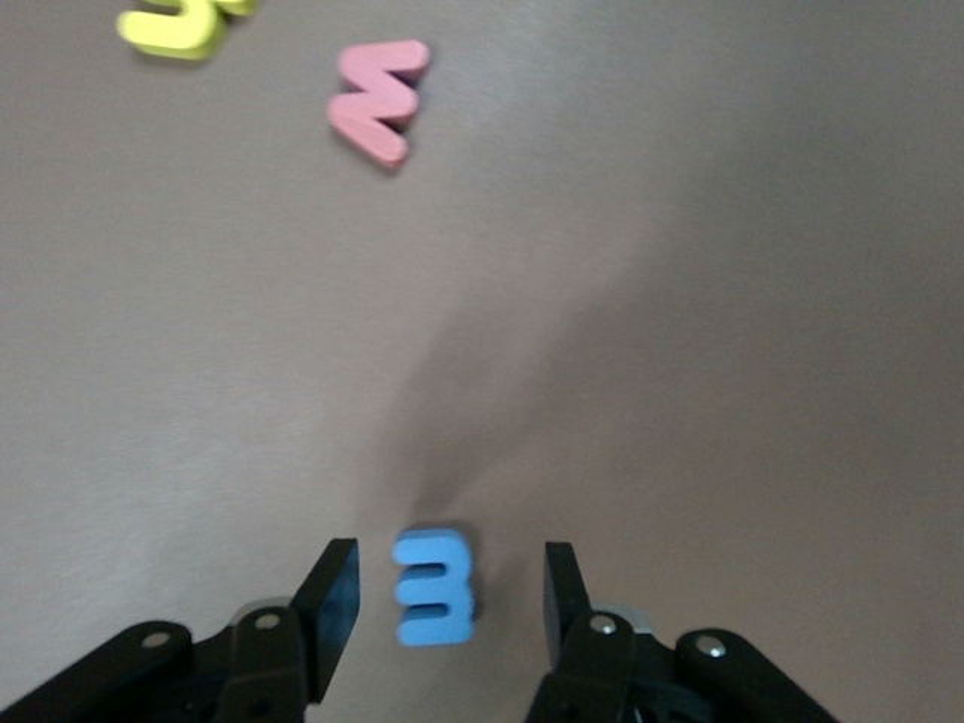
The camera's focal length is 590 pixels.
Work out how long the small blue letter is.
Approximately 0.038m
From this photo, how wide is the small blue letter?
Approximately 0.025m
How far does the camera sit from the small blue letter?
Approximately 0.187m
